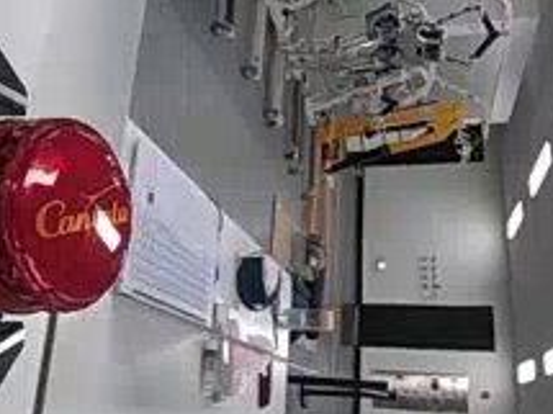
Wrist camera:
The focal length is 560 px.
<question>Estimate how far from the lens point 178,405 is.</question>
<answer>Estimated at 97 cm.</answer>
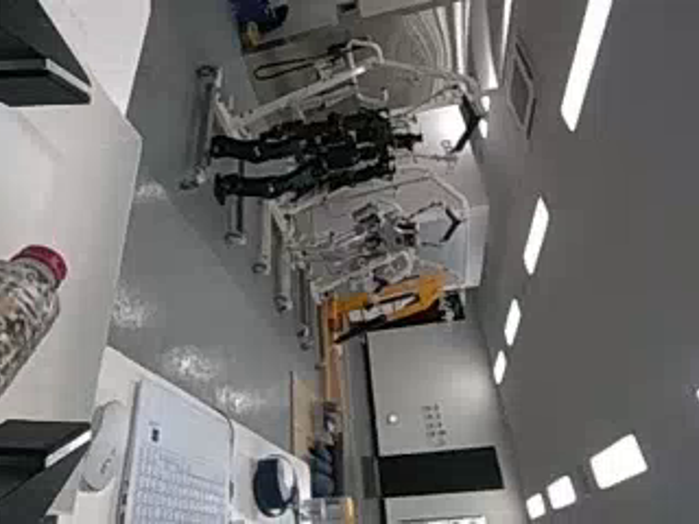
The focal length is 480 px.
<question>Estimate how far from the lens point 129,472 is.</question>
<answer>Estimated at 64 cm.</answer>
